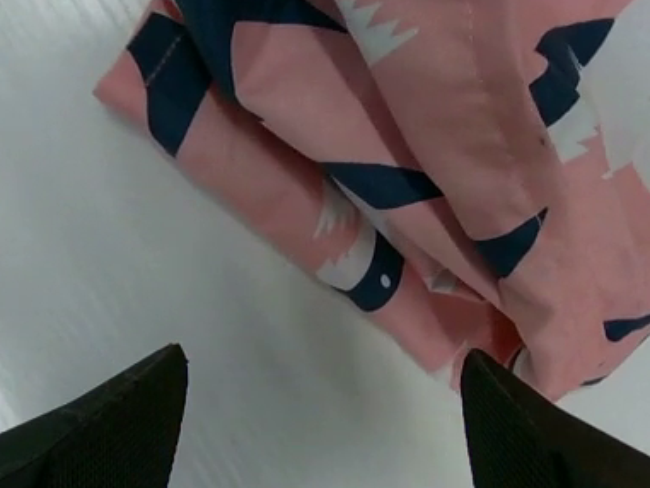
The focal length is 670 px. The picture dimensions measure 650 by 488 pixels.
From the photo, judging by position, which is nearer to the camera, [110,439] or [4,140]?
[110,439]

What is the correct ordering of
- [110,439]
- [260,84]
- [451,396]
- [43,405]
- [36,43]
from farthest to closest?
[451,396]
[43,405]
[36,43]
[260,84]
[110,439]

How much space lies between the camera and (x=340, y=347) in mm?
237

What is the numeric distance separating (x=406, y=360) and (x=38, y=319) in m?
0.127

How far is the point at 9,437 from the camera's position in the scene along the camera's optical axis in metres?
0.093

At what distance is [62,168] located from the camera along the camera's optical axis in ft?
0.643

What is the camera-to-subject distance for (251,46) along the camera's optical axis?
16.3 centimetres

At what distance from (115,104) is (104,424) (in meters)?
0.107

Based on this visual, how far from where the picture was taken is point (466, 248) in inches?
6.76

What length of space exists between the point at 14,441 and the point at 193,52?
118 mm

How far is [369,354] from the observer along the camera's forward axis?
9.50 inches

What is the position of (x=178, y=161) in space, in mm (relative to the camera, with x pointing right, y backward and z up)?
(-41, -189, 23)

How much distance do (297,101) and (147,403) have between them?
82 millimetres

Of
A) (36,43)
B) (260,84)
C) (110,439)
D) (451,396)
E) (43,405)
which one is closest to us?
(110,439)

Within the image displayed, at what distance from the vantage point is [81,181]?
0.198 metres

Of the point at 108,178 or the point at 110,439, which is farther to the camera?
the point at 108,178

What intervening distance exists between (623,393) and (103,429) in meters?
0.249

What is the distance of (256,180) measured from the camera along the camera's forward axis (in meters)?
0.190

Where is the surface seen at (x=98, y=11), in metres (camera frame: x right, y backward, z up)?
(-0.062, -0.189, 0.064)

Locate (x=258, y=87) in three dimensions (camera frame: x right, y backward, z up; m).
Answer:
(-0.016, -0.165, 0.038)

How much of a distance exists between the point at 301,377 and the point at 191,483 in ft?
0.175

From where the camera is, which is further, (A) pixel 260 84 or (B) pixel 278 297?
(B) pixel 278 297

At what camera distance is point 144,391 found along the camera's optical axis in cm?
12.0
